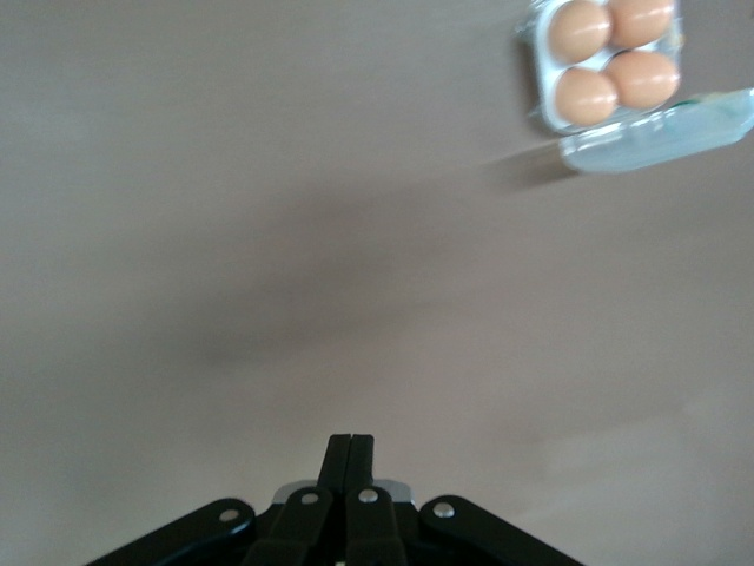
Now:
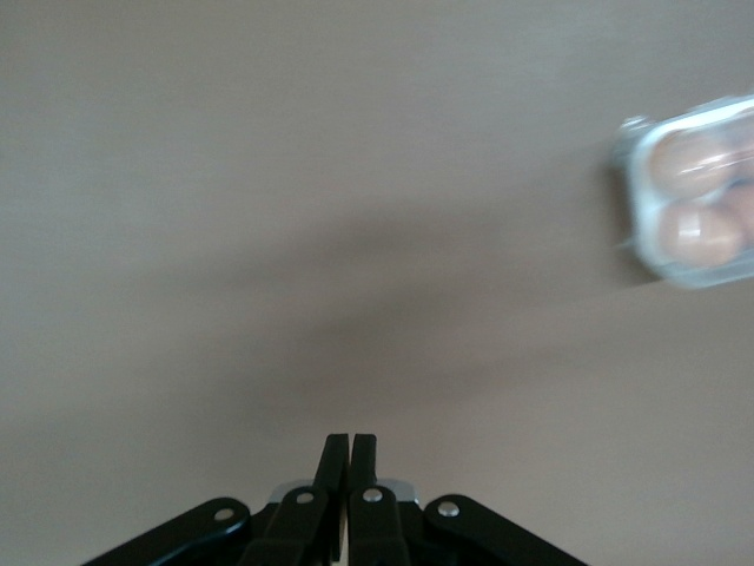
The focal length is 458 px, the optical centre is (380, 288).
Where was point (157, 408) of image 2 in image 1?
[120, 288]
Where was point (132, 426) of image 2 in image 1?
[96, 308]
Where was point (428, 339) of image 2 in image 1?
[369, 206]
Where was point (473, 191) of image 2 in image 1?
[404, 65]
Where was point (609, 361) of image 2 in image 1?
[522, 220]
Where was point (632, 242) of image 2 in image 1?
[539, 109]
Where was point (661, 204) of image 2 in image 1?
[559, 72]
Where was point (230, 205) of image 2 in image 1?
[181, 81]
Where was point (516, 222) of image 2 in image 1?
[442, 94]
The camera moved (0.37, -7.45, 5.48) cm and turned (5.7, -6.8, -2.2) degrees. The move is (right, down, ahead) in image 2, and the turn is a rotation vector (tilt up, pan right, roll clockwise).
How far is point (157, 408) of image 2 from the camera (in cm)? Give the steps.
Same point in image 1: (120, 288)
Lens distortion: small
With the camera's turn undone = (120, 288) rotated by (-5.7, 6.8, 2.2) degrees = (186, 324)
Disparity in y = 324 - 408 = -84 px
Pixels from centre = 324 - 288 = 36 px
Depth = (focal length * move down - pixels from centre * move ahead) / disparity = (458 * (-7.45) - 36 * 5.48) / (-84) = (-3412.1 - 197.28) / (-84) = -3609.38 / (-84) = 43.0 cm
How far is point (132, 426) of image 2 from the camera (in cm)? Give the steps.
Same point in image 1: (96, 308)
Lens distortion: small
With the camera's turn undone = (96, 308) rotated by (-5.7, 6.8, 2.2) degrees = (163, 342)
Disparity in y = 342 - 426 = -84 px
Pixels from centre = 342 - 288 = 54 px
Depth = (focal length * move down - pixels from centre * move ahead) / disparity = (458 * (-7.45) - 54 * 5.48) / (-84) = (-3412.1 - 295.92) / (-84) = -3708.02 / (-84) = 44.1 cm
